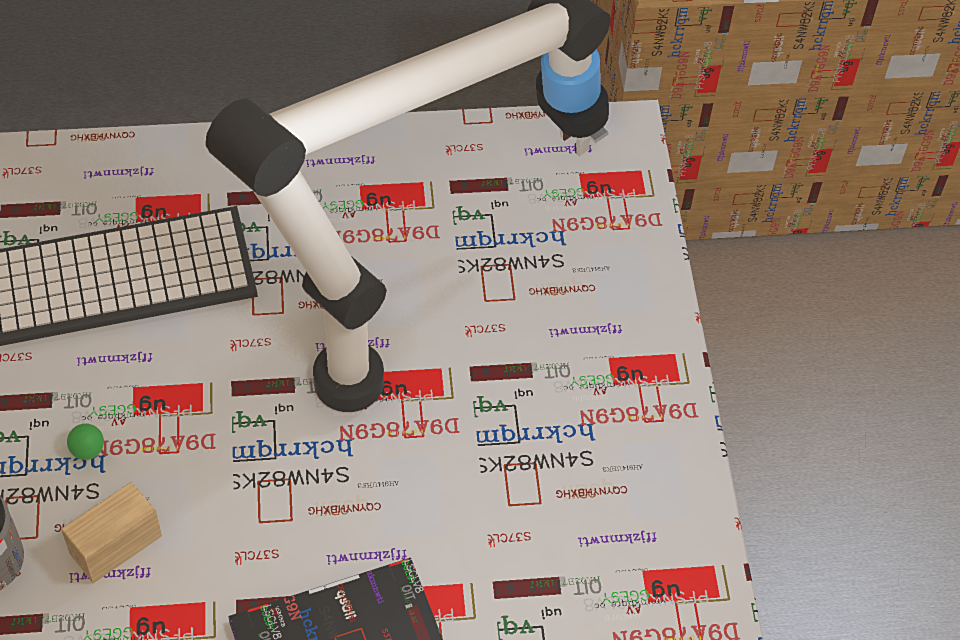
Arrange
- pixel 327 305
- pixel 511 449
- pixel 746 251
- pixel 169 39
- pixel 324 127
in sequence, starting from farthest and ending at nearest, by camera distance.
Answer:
1. pixel 169 39
2. pixel 746 251
3. pixel 511 449
4. pixel 327 305
5. pixel 324 127

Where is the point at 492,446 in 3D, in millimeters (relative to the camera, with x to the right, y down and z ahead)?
(14, 141, 2007)

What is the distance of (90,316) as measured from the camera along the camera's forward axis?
2069 millimetres

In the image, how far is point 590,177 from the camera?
222.6 cm

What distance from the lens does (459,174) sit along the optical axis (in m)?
2.221

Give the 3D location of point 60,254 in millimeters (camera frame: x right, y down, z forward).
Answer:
(-493, -77, 2116)

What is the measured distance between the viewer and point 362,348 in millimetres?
1958

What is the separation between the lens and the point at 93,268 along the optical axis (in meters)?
2.107

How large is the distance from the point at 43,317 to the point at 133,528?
0.321m

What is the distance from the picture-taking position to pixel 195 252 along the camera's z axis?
2121 millimetres

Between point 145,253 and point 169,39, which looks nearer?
point 145,253

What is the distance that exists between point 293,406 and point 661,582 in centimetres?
45.6

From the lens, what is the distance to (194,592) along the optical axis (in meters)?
1.896

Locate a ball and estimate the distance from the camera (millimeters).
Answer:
(85, 441), 1951 millimeters

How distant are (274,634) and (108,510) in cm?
21.7

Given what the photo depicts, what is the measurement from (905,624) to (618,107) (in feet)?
3.703

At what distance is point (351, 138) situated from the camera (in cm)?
224.7
